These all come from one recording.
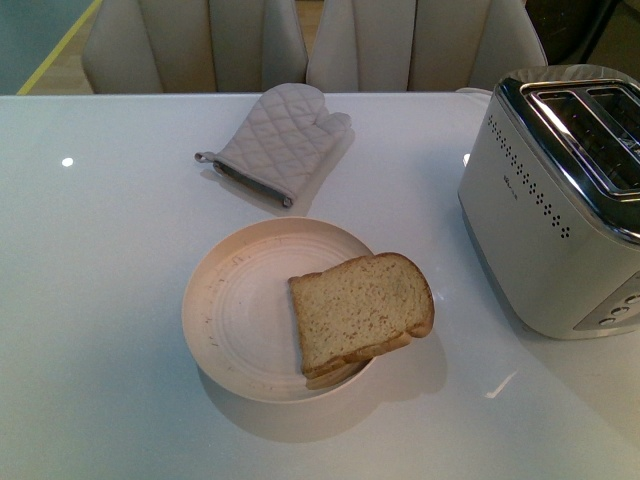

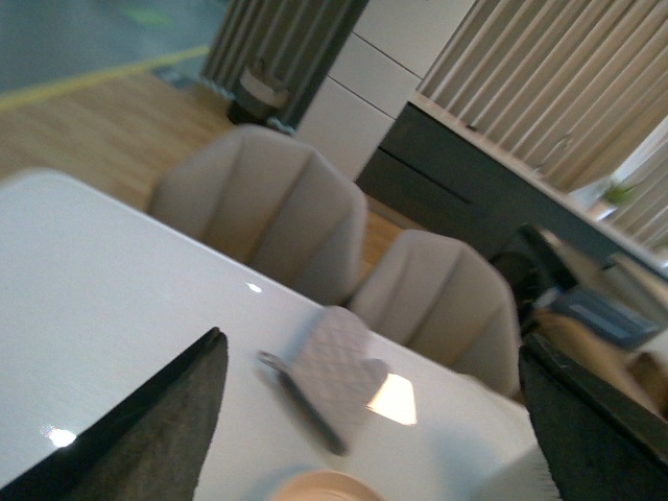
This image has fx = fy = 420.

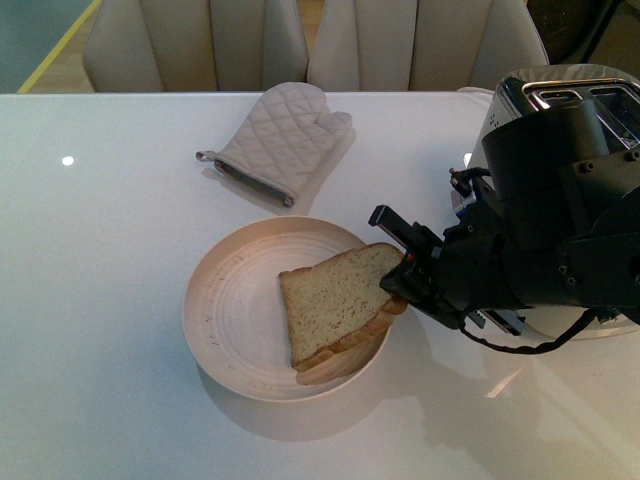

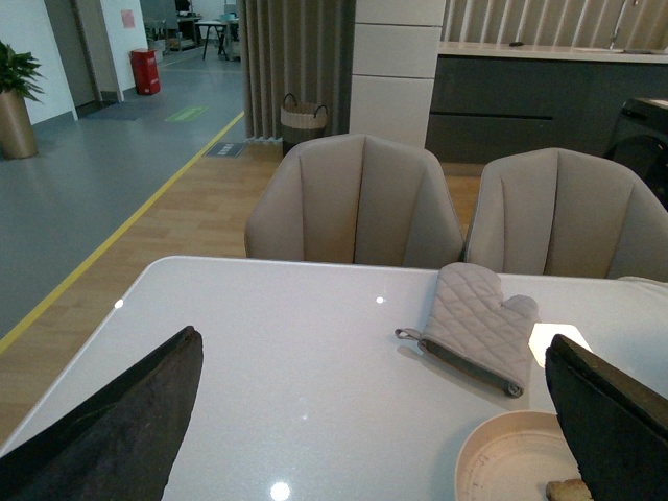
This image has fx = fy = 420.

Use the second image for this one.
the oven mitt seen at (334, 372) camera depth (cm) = 62.0
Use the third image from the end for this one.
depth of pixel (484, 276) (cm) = 97.1
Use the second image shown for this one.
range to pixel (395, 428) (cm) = 63.9
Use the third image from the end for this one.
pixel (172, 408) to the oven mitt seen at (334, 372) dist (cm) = 56.8
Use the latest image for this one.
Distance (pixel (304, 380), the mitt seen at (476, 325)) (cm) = 25.3
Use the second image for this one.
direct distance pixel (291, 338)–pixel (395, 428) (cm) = 21.2
